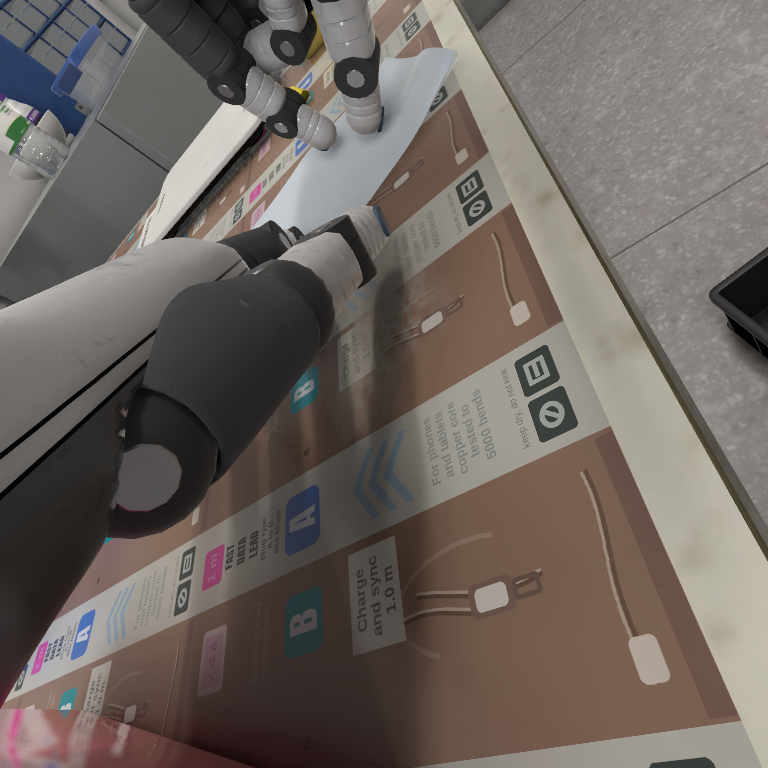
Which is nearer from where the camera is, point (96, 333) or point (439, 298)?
point (96, 333)

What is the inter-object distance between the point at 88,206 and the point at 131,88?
19.7cm

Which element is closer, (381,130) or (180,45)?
(180,45)

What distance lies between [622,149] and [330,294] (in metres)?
1.263

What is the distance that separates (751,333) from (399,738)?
800 mm

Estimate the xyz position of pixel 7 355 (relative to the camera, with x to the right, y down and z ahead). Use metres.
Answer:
(-0.059, -0.004, 0.080)

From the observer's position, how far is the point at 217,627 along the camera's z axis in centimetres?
21.6

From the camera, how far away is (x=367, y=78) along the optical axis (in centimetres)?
27.0

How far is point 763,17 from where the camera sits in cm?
105.4

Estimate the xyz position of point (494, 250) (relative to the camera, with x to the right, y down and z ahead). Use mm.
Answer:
(42, -51, 195)

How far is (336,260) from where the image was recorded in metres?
0.170

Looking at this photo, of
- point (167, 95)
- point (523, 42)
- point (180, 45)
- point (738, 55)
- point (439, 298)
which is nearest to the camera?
point (439, 298)

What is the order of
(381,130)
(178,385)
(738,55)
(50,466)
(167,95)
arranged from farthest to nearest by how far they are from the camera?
(738,55) → (167,95) → (381,130) → (178,385) → (50,466)

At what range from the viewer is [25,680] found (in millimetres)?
334

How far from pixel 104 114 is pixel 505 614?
0.860 meters

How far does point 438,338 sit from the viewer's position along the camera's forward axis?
0.196m

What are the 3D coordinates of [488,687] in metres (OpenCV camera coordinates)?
(0.026, 0.076, 0.128)

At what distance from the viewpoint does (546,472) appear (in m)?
0.142

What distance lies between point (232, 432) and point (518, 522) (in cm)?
8.2

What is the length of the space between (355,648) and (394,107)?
288mm

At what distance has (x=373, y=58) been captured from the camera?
0.871 feet

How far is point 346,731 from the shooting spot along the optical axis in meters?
0.151

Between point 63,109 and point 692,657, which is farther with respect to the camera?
point 63,109
